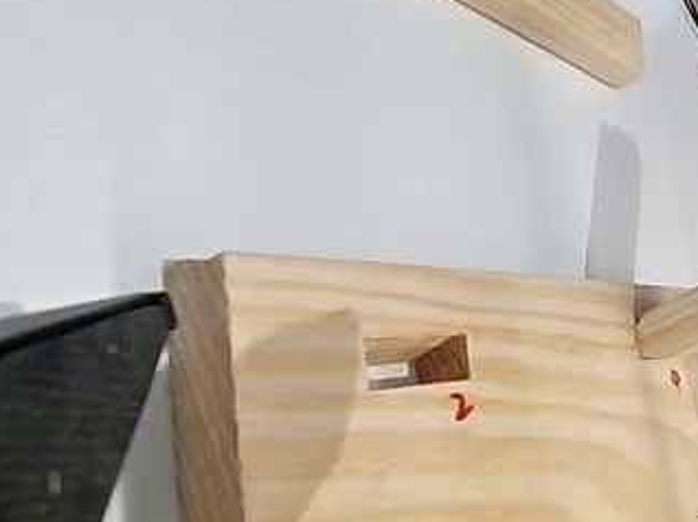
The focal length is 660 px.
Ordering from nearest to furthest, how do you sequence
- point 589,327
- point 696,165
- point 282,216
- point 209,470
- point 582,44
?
point 209,470 < point 282,216 < point 589,327 < point 582,44 < point 696,165

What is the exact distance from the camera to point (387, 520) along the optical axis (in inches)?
5.60

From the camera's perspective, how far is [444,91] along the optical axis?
0.784ft

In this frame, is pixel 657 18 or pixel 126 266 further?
pixel 657 18

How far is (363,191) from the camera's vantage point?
0.199 metres

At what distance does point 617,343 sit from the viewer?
0.225 metres

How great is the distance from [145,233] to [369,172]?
72 millimetres

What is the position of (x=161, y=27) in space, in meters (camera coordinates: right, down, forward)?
(-0.043, -0.056, 0.172)

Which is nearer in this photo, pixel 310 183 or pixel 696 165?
pixel 310 183

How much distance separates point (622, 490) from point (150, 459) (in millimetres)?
143

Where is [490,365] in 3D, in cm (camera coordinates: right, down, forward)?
(3.8, 2.8, 17.7)

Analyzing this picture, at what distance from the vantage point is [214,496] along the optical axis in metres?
0.132

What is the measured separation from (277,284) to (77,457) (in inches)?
2.64

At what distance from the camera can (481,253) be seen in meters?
0.228

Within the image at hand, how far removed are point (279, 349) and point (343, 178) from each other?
0.072m

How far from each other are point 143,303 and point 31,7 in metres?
0.092

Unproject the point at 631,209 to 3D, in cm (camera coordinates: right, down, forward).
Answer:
(14.2, -2.7, 31.8)

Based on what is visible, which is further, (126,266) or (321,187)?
(321,187)

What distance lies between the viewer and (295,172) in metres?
0.185

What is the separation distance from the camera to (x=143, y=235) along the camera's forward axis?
155 mm

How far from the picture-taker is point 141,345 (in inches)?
3.61

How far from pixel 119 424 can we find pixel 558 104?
0.258 m

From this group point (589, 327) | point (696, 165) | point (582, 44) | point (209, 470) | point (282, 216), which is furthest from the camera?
point (696, 165)
